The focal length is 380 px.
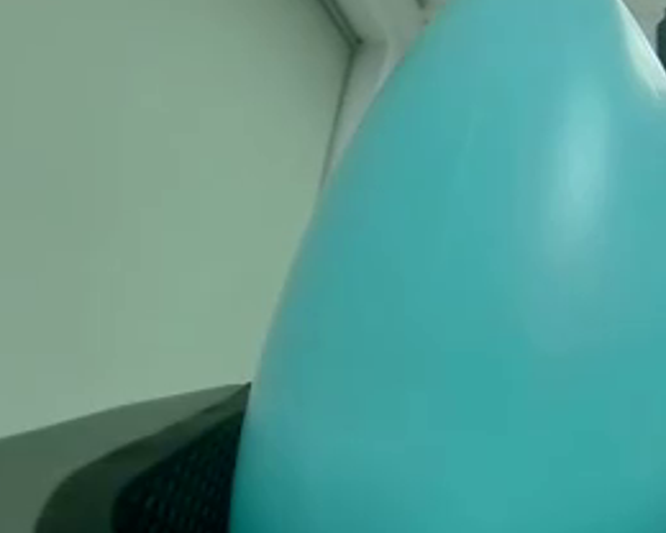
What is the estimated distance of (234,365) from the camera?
1680 mm

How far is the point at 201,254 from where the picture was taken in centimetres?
144.1

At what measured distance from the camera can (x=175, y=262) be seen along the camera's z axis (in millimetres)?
1353

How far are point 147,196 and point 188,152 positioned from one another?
20.5cm

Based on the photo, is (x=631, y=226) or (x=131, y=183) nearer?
(x=631, y=226)

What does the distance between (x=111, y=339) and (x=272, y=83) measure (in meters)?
1.121

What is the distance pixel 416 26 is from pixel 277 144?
125.1 centimetres

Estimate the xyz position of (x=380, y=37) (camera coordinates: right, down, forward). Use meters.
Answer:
(0.207, -1.281, 1.948)

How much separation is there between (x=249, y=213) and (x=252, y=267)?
22.7cm

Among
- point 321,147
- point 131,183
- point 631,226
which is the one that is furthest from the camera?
point 321,147

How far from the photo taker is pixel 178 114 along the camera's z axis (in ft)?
4.029

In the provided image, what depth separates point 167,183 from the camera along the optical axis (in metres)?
1.258

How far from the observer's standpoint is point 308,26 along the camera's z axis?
166.7cm

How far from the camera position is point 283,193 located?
1783 millimetres

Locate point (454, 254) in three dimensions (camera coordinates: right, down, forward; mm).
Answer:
(17, -1, 54)

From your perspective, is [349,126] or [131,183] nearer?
[131,183]

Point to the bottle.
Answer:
(498, 377)

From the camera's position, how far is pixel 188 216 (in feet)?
4.473
